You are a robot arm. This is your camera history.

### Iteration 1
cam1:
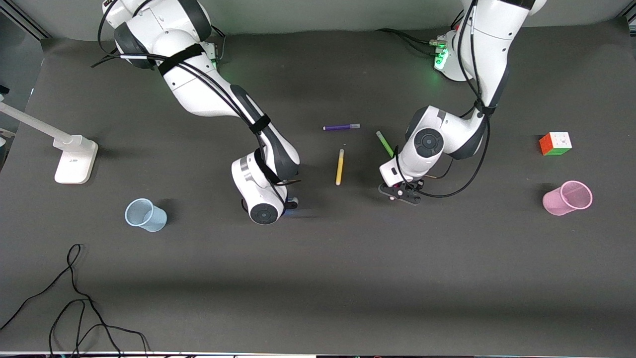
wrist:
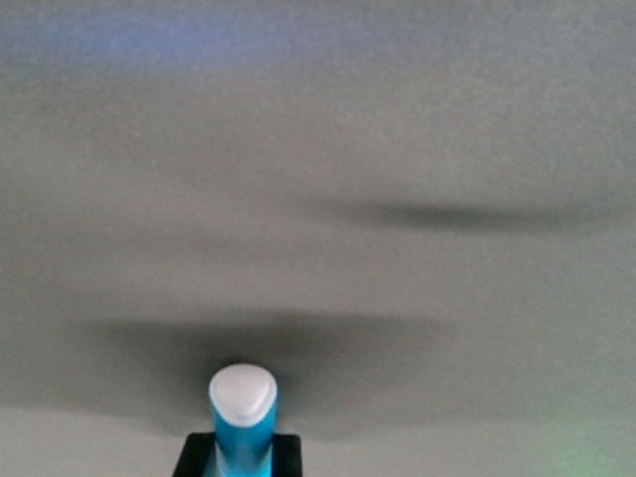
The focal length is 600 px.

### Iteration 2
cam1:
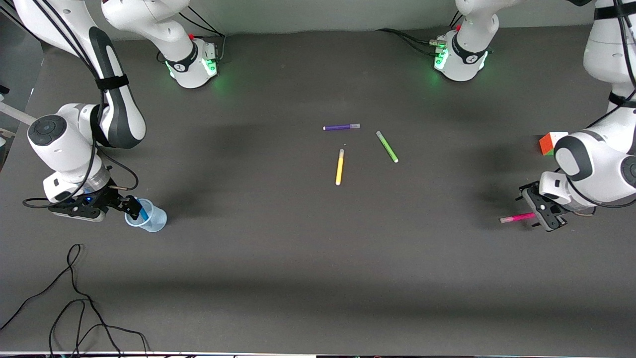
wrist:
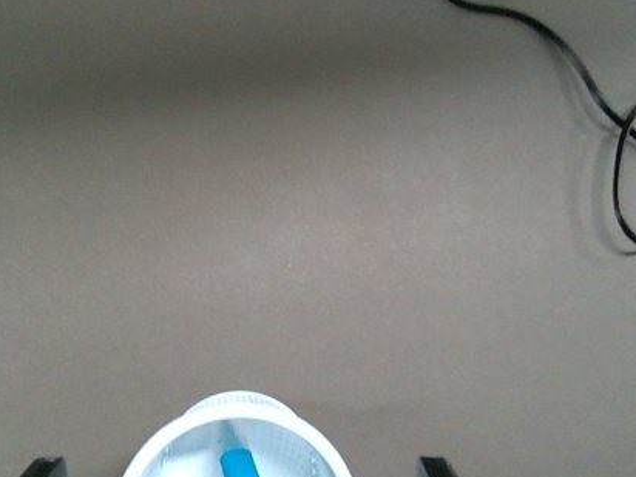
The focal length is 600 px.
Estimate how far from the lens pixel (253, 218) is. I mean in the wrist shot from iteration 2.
~324 mm
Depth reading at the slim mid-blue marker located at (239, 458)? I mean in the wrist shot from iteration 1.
~142 mm
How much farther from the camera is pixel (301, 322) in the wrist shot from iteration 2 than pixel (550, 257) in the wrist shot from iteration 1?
209 mm
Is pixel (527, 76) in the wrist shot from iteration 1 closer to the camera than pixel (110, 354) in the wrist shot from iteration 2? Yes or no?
Yes
